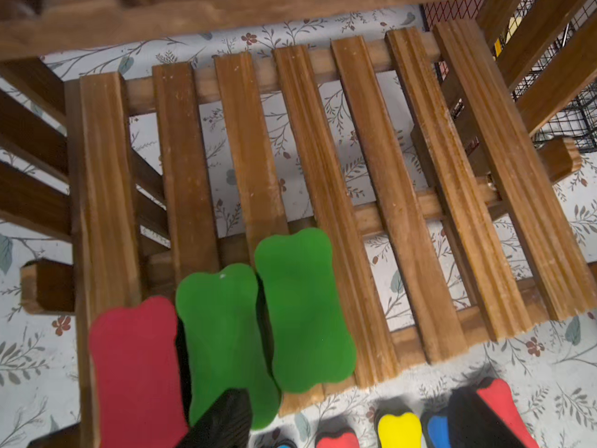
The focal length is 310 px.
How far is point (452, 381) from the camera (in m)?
0.305
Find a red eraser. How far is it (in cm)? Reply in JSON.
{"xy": [135, 398], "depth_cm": 13.0}
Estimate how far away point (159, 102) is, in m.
0.192
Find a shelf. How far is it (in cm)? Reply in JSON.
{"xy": [405, 191], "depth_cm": 18.8}
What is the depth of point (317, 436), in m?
0.282
